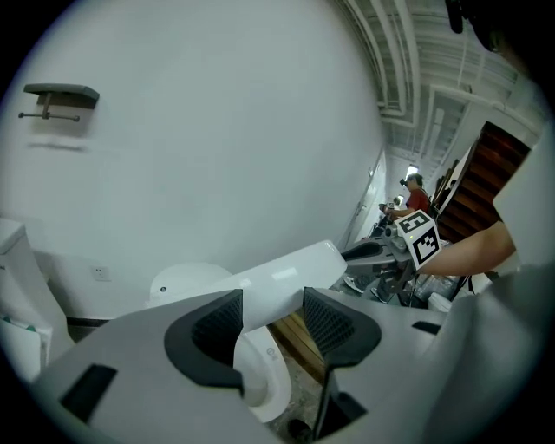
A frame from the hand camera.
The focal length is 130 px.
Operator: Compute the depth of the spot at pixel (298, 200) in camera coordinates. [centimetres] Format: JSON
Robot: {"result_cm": 87}
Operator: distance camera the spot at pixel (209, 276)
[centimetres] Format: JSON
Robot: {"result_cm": 51}
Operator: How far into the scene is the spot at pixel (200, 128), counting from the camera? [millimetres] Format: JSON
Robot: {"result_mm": 363}
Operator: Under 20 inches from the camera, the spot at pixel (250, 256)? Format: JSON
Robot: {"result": false}
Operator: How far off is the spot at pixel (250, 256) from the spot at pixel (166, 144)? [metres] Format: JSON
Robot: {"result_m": 0.70}
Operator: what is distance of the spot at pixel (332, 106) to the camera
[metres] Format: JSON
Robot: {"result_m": 0.67}
